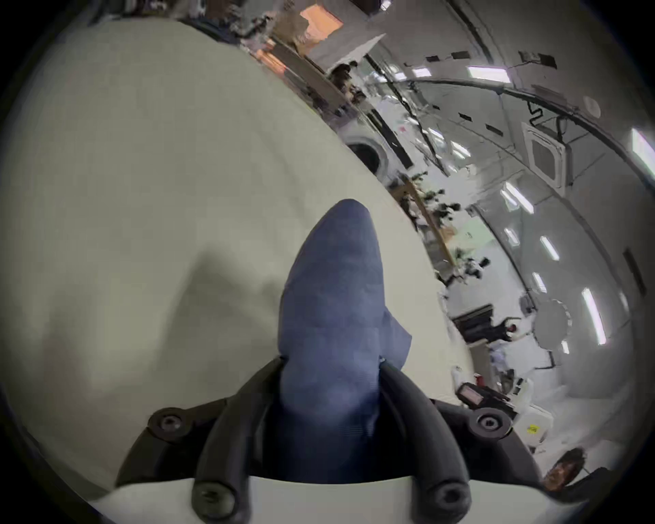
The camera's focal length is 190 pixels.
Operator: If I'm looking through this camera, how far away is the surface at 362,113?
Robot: 105.9 centimeters
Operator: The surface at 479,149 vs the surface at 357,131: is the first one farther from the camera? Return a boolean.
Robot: True
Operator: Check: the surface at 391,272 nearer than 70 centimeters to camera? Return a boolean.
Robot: True
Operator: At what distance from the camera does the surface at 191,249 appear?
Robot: 10.2 centimeters
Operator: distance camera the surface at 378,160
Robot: 135.2 centimeters
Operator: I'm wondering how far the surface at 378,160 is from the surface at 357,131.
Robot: 29.2 centimeters
